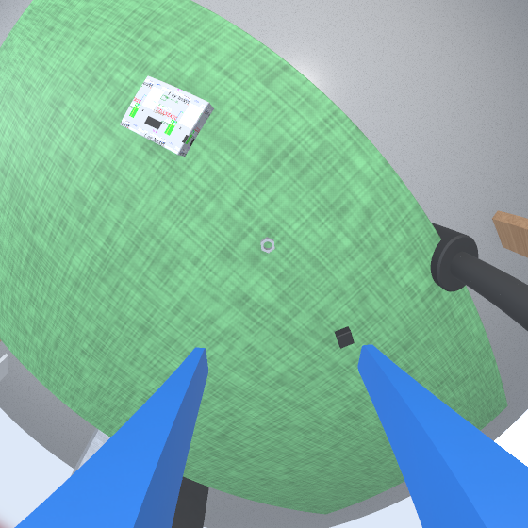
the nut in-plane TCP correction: 0.005 meters to the left; 0.010 meters up.
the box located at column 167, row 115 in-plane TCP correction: 0.116 meters to the left; 0.169 meters up.
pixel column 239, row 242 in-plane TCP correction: 0.040 meters to the left; 0.017 meters up.
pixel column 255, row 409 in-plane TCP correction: 0.025 meters to the left; 0.289 meters down.
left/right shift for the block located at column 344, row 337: 0.105 meters to the right.
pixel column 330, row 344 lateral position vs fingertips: 0.091 meters to the right.
